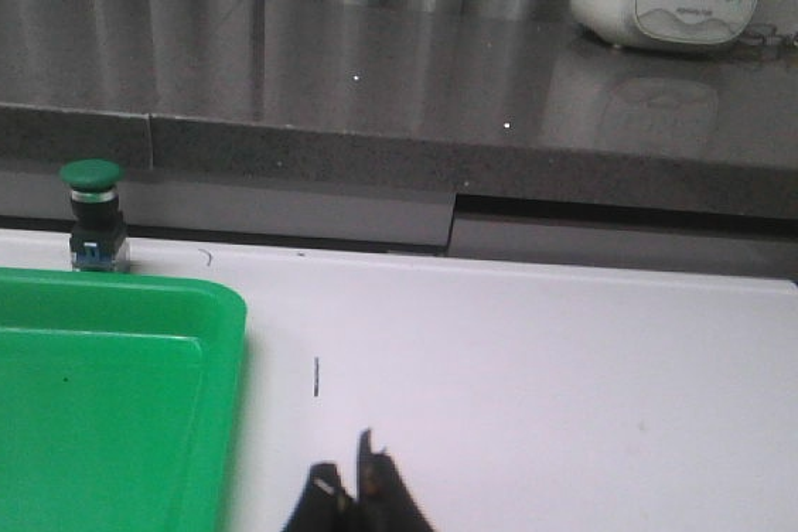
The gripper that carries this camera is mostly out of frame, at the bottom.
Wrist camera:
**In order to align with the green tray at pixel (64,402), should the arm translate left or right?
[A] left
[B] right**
A

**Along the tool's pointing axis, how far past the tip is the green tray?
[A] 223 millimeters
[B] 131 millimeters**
A

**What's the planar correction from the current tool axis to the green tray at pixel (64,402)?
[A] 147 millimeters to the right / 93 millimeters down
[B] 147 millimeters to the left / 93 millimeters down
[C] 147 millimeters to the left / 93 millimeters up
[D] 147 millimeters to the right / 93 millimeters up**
B

